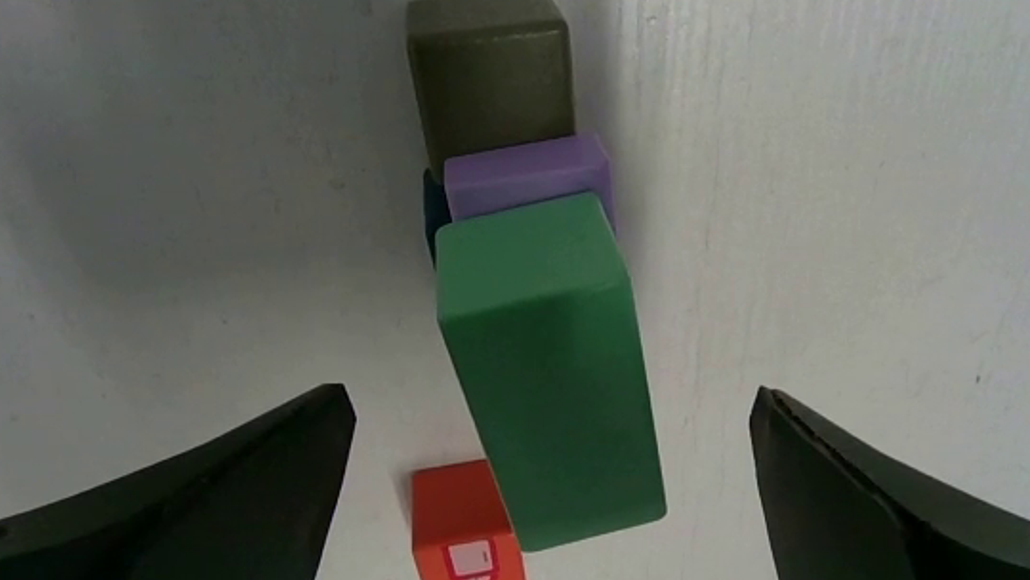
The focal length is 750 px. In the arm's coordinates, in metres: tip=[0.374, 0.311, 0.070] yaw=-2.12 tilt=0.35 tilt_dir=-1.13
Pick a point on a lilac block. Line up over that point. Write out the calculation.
Lilac block: at (502, 178)
Spot straight below the gripper: (550, 401)
Error right in the picture ≈ -0.006 m
Error up in the picture ≈ 0.043 m
Picture right, in the arm's axes = (cos(yaw), sin(yaw)) = (cos(-2.12), sin(-2.12)) = (-0.522, -0.853)
Picture up, in the arm's axes = (-sin(yaw), cos(yaw)) = (0.853, -0.522)
Move = error right × picture right + error up × picture up = -0.006 × (-0.522, -0.853) + 0.043 × (0.853, -0.522) = (0.040, -0.017) m
Target = tip + move = (0.374, 0.311) + (0.040, -0.017) = (0.414, 0.294) m
Distance to move = √(0.040² + (-0.017)²) = 0.043 m
Lined up before the move (within 0.02 m)? 0.043 ≥ 0.02, so no
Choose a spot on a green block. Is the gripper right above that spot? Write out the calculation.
Green block: at (536, 311)
Spot straight below the gripper: (550, 401)
Error right in the picture ≈ -0.005 m
Error up in the picture ≈ 0.035 m
Picture right, in the arm's axes = (cos(yaw), sin(yaw)) = (cos(-2.12), sin(-2.12)) = (-0.522, -0.853)
Picture up, in the arm's axes = (-sin(yaw), cos(yaw)) = (0.853, -0.522)
Move = error right × picture right + error up × picture up = -0.005 × (-0.522, -0.853) + 0.035 × (0.853, -0.522) = (0.032, -0.014) m
Target = tip + move = (0.374, 0.311) + (0.032, -0.014) = (0.406, 0.297) m
Distance to move = √(0.032² + (-0.014)²) = 0.035 m
Lined up (within 0.02 m)? 0.035 ≥ 0.02, so no
